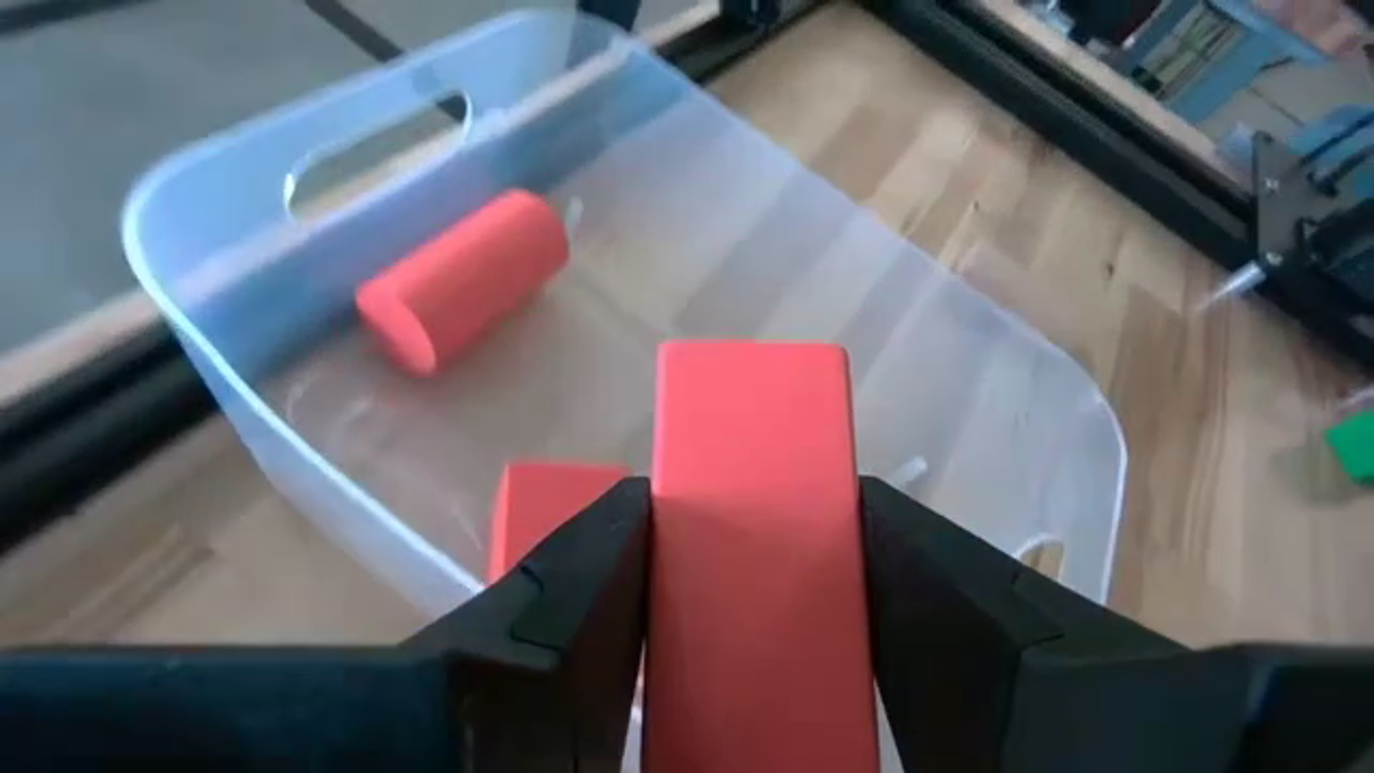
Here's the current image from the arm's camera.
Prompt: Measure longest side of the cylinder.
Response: ~0.066 m.

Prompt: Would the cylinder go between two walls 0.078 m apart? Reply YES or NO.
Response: YES.

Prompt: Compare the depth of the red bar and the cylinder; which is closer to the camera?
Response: The red bar.

